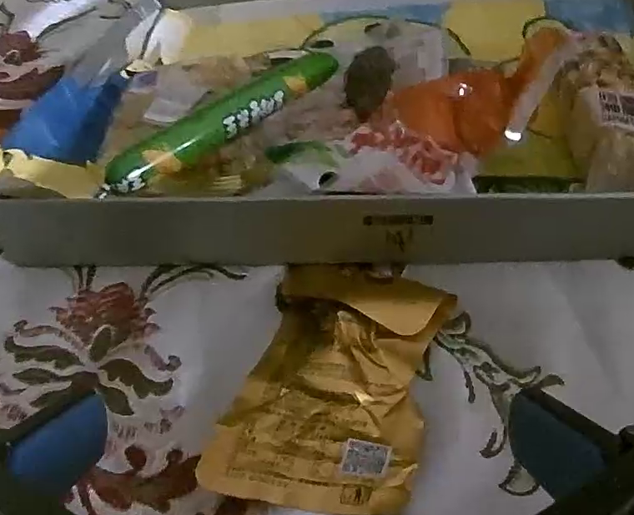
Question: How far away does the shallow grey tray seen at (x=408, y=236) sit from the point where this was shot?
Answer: about 0.220 m

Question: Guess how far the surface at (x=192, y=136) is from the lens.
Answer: about 0.247 m

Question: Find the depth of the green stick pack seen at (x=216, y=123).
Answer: about 0.255 m

